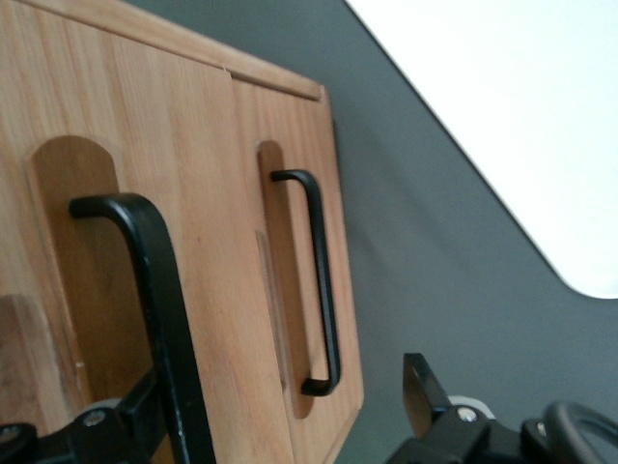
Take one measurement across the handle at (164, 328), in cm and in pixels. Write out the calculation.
Real size ≈ 9.1 cm
Edges: (108, 195), (211, 439)
Apparent size = √((211 - 108)² + (439 - 195)²) = 265 px
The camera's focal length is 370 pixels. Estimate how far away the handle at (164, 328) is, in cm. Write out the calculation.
Distance = focal length · real size / apparent size = 370 · 9.1 / 265 = 12.7 cm
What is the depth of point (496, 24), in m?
0.301
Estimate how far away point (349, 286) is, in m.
0.393
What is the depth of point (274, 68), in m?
0.274
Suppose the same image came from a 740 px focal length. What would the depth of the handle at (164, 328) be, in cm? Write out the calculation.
Distance = focal length · real size / apparent size = 740 · 9.1 / 265 = 25.4 cm
